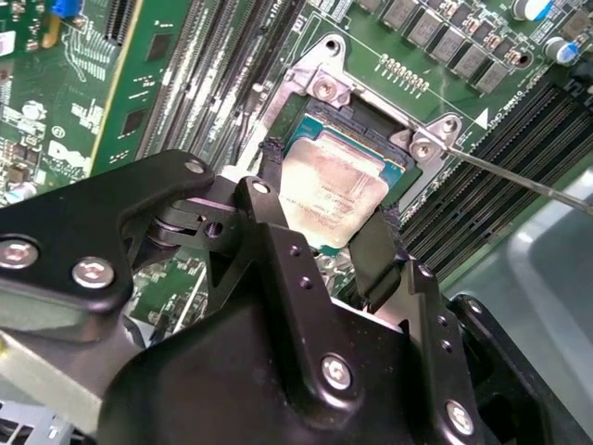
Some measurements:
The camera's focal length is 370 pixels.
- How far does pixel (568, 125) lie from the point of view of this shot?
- 141 mm
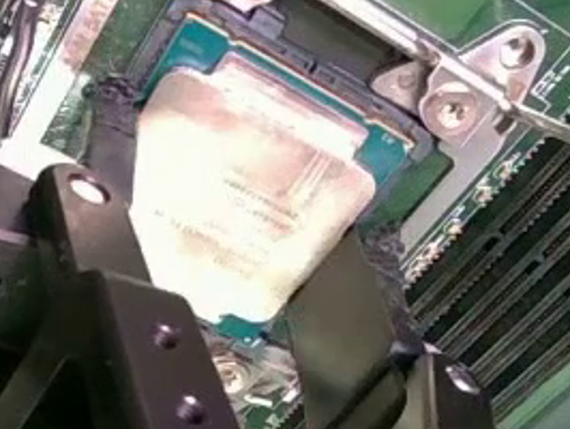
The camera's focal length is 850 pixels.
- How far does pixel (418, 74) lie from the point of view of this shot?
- 147 mm
